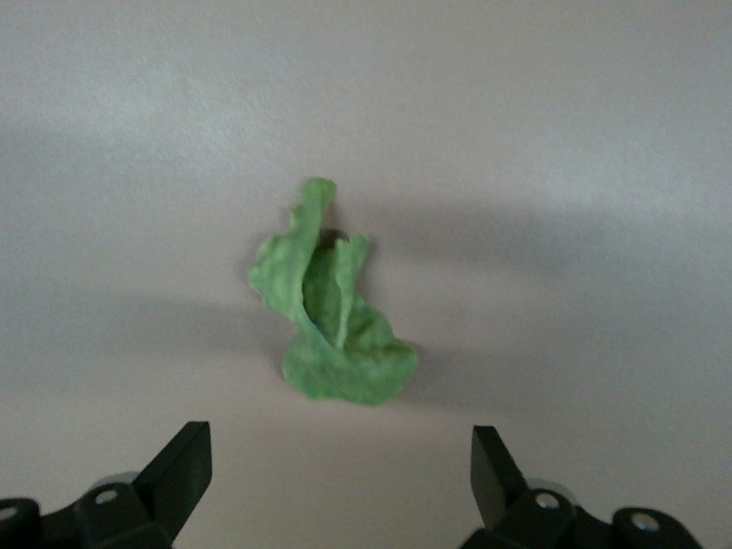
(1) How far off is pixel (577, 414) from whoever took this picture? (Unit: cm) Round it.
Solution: It's about 27cm away.
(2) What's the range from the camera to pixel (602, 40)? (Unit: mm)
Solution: The depth is 226mm.
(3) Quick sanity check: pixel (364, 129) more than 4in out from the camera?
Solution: Yes.
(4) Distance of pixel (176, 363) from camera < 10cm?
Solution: No.
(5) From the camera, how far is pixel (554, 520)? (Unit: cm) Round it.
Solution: The camera is 10cm from pixel (554, 520).
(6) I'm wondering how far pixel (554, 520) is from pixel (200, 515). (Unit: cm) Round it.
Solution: Just about 26cm.
